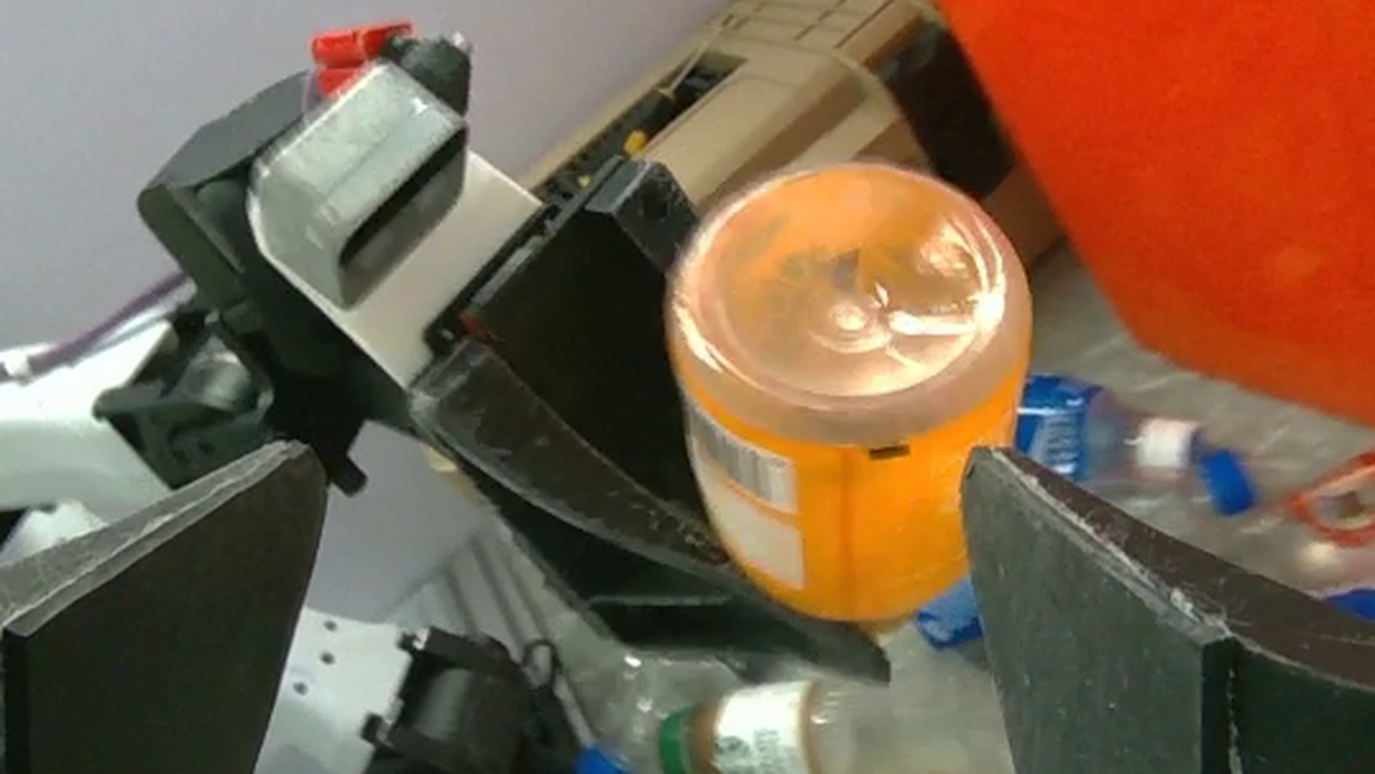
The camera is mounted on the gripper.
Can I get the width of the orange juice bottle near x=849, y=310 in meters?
0.056 m
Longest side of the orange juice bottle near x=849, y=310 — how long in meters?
0.089 m
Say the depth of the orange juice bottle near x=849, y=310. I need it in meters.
0.189 m
